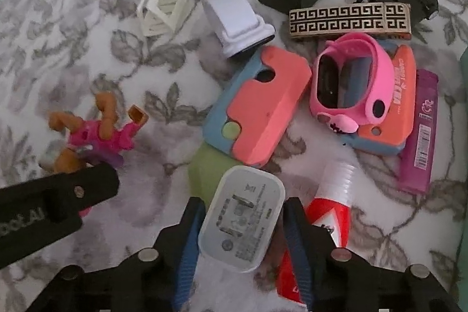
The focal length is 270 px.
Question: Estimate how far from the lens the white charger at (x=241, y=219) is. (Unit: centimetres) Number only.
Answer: 9.9

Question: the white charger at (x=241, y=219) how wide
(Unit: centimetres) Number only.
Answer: 2.7

